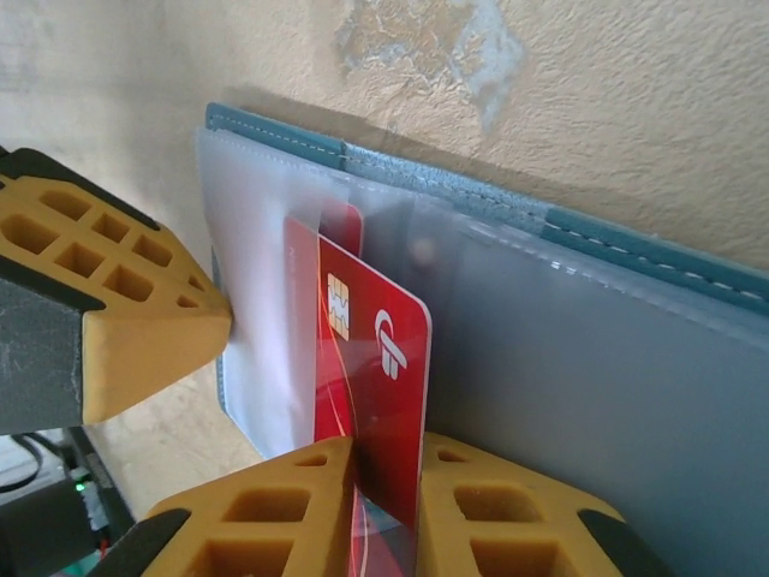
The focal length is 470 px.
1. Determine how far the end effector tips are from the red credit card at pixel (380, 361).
26 mm
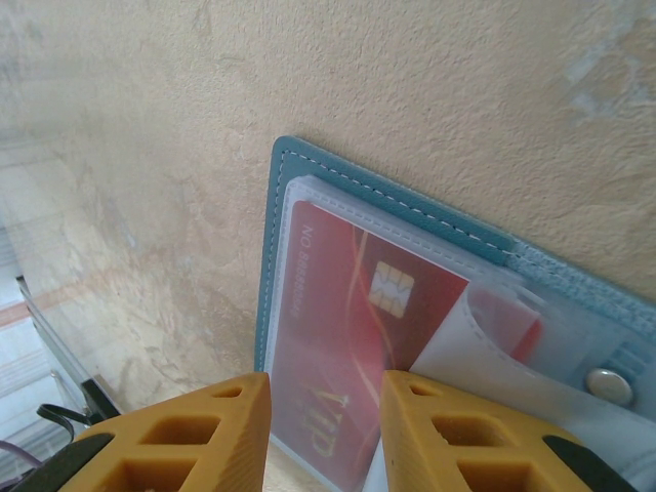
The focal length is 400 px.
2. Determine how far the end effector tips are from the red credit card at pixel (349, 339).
12 mm
